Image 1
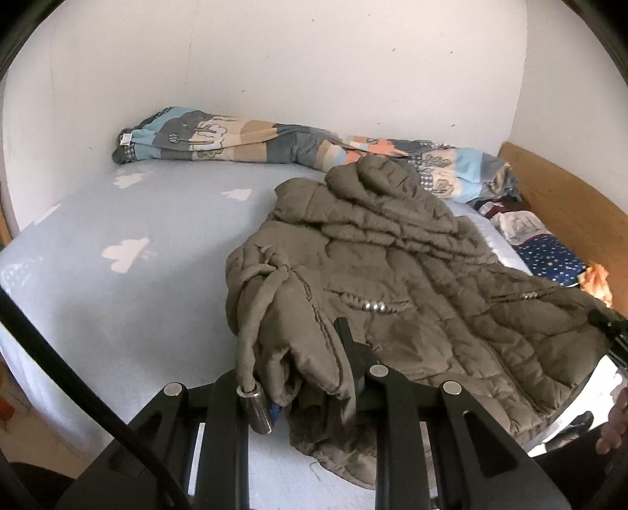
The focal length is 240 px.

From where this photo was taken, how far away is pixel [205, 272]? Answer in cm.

30.3 cm

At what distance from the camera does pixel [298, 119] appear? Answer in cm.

104.0 cm

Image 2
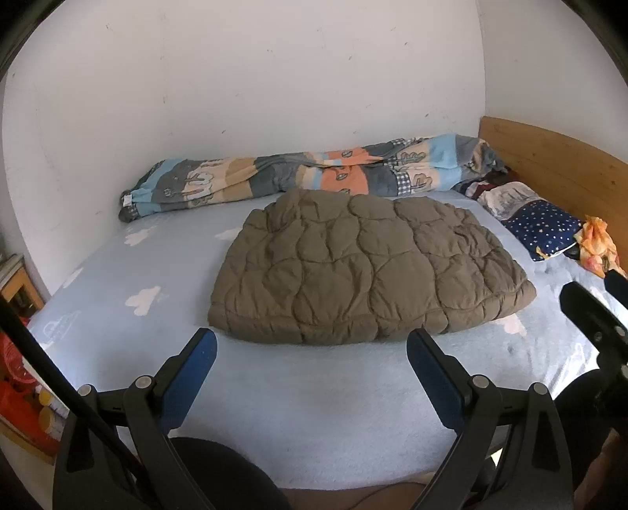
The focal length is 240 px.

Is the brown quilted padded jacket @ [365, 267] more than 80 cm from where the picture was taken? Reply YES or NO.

NO

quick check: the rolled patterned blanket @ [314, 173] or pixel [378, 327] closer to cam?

Pixel [378, 327]

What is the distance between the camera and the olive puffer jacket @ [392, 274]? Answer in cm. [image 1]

30.6 cm

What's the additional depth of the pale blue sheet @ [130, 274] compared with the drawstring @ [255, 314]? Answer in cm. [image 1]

17.9 cm

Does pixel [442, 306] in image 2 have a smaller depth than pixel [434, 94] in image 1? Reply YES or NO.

YES

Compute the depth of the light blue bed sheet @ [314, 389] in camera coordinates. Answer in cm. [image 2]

27.7 cm

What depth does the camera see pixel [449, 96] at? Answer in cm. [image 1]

91.3 cm

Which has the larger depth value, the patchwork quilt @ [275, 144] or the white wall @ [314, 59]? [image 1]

The white wall

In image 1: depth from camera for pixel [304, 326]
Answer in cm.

8.4 cm

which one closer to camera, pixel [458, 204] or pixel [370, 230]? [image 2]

Pixel [370, 230]

